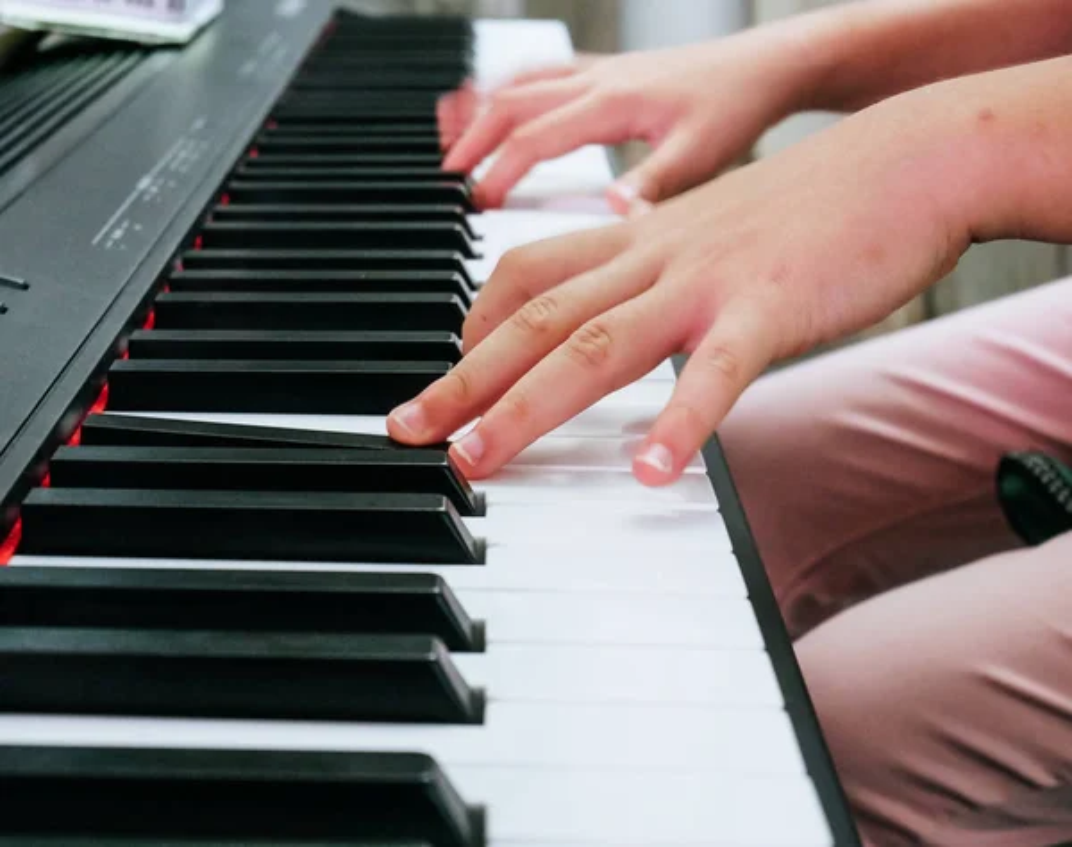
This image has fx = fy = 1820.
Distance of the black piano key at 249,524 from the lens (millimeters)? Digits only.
363

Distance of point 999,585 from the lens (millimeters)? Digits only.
439

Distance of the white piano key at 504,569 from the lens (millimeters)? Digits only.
361

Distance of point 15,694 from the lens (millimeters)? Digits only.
324

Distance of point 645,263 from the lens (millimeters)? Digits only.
425

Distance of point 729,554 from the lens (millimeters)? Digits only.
368

